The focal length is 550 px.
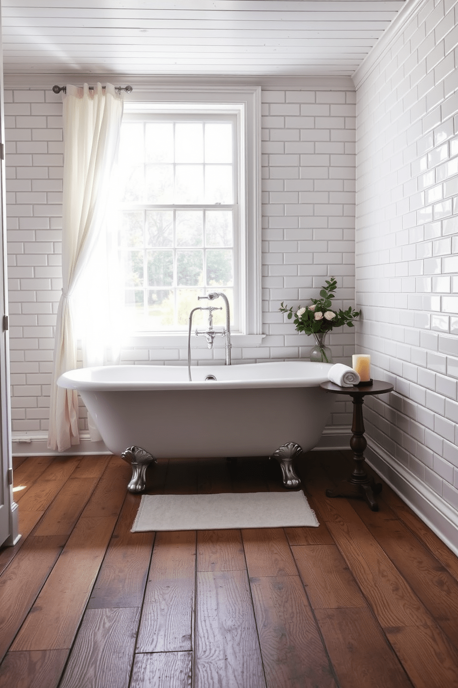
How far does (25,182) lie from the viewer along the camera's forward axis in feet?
13.4

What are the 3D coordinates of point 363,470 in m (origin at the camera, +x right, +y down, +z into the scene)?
(0.80, 0.75, 3.23)

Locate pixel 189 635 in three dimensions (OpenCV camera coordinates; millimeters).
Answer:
(-141, 1027, 1924)

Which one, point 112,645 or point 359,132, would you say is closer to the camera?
point 112,645

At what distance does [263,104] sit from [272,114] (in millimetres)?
102

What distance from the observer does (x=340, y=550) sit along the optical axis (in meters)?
2.56

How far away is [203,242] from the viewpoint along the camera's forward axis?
4.33 meters

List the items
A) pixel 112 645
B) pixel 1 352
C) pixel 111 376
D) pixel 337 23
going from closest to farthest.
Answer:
pixel 112 645 → pixel 1 352 → pixel 337 23 → pixel 111 376

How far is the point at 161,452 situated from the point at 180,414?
0.96ft

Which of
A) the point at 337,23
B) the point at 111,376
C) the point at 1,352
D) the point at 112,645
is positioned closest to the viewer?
the point at 112,645

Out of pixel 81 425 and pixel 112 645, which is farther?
pixel 81 425

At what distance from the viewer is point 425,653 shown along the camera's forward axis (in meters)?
1.81

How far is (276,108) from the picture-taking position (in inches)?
163

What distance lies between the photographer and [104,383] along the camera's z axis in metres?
3.16

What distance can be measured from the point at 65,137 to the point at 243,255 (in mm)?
1558

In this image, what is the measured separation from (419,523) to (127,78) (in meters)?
3.61

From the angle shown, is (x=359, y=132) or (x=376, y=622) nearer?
(x=376, y=622)

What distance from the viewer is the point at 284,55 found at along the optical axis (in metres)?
3.72

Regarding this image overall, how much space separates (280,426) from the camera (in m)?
3.33

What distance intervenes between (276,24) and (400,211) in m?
1.34

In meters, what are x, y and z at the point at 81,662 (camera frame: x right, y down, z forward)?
(-0.48, 1.04, 1.79)

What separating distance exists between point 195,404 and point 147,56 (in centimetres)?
239

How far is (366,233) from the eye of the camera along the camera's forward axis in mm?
3979
